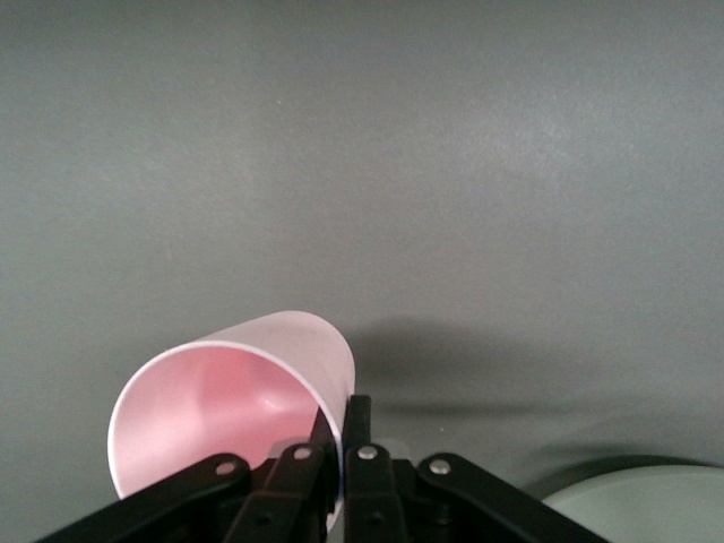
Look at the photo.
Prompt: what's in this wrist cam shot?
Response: A black gripper at the wall of a tilted pink cup over a plain grey surface, with part of a pale green round object at the lower right.

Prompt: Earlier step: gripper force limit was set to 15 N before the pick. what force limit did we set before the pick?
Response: 15 N

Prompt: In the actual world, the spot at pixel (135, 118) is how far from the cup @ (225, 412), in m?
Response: 0.199

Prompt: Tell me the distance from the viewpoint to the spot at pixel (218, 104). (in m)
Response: 0.260

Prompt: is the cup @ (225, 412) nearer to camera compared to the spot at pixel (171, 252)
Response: Yes.

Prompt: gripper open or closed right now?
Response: It's closed, with the fingers nearly together.

